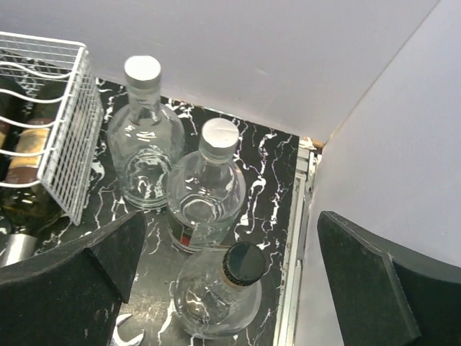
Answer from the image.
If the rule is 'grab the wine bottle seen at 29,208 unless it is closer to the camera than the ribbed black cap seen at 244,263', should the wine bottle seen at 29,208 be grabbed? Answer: Yes.
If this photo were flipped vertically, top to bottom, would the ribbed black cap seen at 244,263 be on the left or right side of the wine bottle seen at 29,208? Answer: Right.
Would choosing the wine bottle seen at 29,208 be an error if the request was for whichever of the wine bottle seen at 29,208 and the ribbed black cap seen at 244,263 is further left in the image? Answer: No.
